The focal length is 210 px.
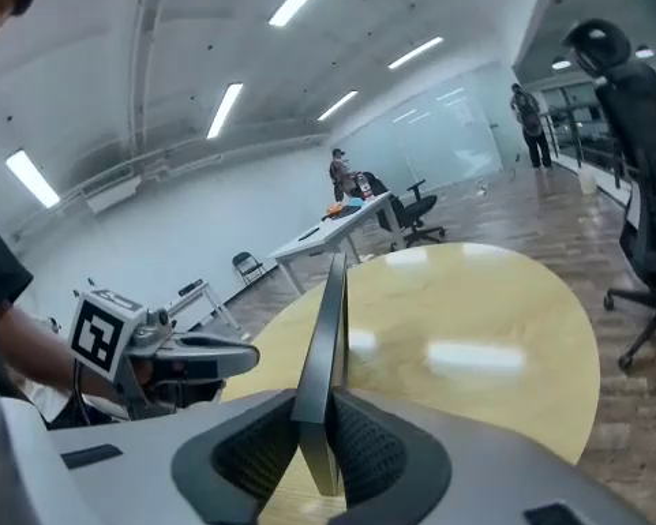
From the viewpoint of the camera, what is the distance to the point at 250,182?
15.807 ft

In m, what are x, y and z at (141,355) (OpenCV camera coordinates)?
(-0.171, 0.081, 0.134)

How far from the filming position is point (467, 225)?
2298 millimetres

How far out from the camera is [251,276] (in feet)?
15.019

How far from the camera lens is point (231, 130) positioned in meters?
4.025

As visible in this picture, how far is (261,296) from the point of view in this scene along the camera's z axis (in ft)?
11.773

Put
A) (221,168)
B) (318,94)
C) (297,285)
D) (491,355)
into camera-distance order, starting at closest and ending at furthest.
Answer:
(491,355), (297,285), (221,168), (318,94)

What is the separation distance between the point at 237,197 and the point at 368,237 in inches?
124.72

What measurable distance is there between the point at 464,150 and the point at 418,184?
144.54 inches

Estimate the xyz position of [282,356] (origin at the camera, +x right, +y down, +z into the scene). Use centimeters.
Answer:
(-8.6, 18.1, 36.4)

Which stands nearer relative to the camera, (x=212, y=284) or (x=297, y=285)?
(x=297, y=285)

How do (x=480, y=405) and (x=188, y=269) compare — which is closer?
(x=480, y=405)

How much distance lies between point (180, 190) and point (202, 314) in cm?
267.0

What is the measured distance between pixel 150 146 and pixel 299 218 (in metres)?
3.872

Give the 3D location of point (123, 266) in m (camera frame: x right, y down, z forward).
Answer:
(-3.795, -0.033, 2.845)

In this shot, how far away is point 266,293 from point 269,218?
2268 mm

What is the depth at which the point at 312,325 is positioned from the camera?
42.2 cm

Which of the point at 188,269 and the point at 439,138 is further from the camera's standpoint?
the point at 439,138

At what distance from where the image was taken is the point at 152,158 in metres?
2.887

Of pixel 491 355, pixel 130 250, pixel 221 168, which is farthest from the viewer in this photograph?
pixel 221 168

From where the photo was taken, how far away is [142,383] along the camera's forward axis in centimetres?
13.6

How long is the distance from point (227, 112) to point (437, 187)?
518.1 cm

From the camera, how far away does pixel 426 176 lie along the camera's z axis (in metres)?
5.329
